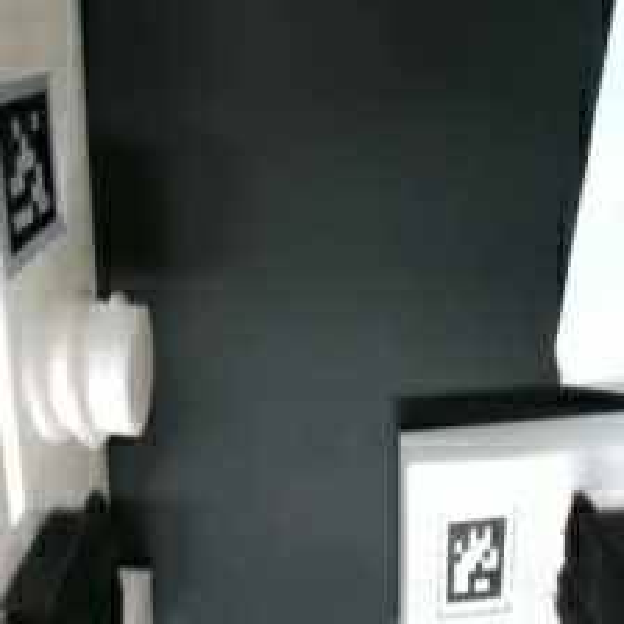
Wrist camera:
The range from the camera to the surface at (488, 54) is 13.4 centimetres.
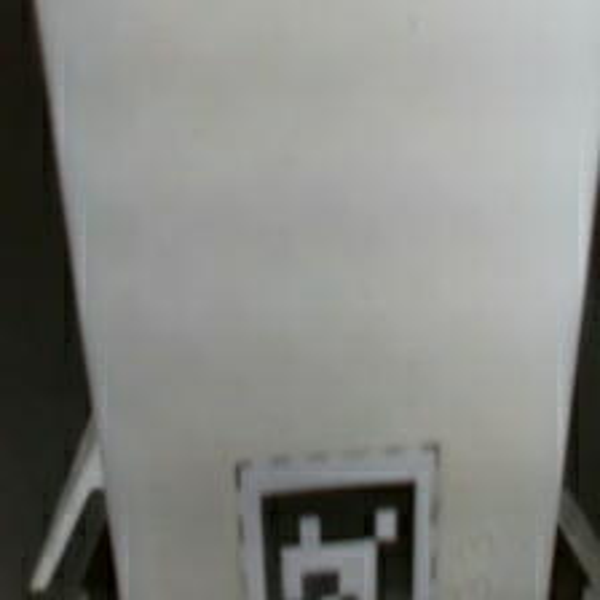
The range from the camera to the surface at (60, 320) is 22.0 centimetres.
